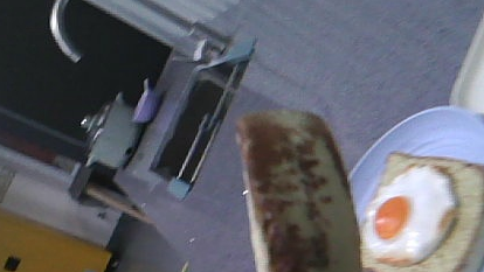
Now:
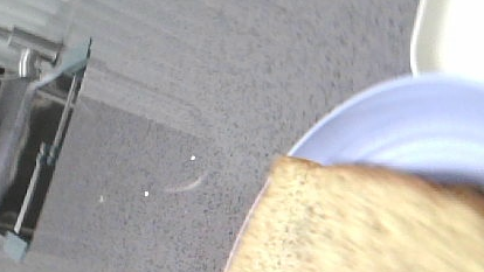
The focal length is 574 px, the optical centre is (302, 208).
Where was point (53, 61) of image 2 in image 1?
[220, 51]
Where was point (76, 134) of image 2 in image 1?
[236, 111]
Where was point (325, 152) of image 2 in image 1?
[400, 140]
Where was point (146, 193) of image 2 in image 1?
hidden
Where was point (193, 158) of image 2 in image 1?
hidden
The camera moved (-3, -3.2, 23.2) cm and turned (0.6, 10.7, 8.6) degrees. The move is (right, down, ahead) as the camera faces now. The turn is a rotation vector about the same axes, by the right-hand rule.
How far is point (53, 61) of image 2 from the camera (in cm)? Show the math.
Match in image 1: (220, 51)
Lens distortion: small
Corrected for the turn = (220, 51) rotated by (-0.6, -10.7, -8.6) degrees = (83, 73)
Disparity in x = 83 − 53 = 30 px
Pixels from centre = 83 − 302 = -219 px
Depth = (focal length × move right − pixels from centre × move ahead) ÷ disparity = (574 × (-3) − (-219) × 23.2) ÷ 30 = (-1722 − (-5080.8)) ÷ 30 = 3358.8 ÷ 30 = 112.0 cm
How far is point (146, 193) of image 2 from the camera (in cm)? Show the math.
Match in image 1: hidden, so can't triangulate
Depth by eye ≈ 54.2 cm
